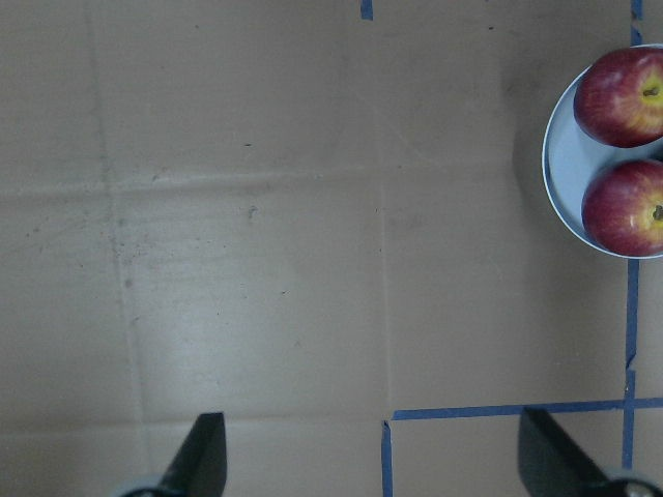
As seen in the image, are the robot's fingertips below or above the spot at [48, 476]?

above

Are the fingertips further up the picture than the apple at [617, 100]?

no

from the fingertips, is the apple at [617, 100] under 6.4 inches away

no

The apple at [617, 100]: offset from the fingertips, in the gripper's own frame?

right: 7.9 inches / up: 5.9 inches / forward: 8.7 inches

